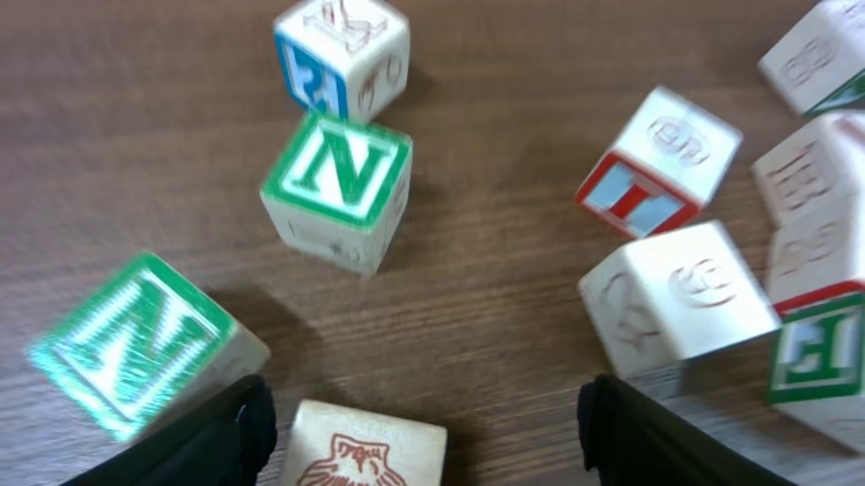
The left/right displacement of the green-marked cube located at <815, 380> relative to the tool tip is 0.10 m to the right.
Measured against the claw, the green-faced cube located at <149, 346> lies left.
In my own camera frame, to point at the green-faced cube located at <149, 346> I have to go up.
